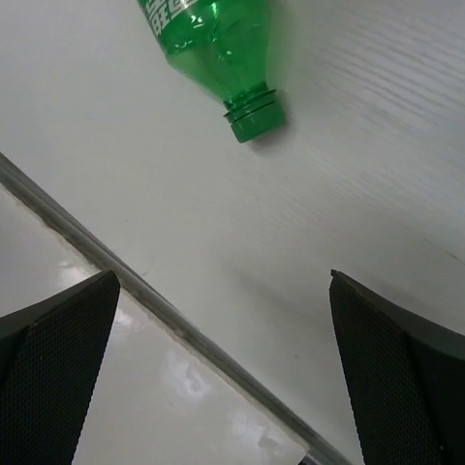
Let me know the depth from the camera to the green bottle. Somewhere near 19 cm.
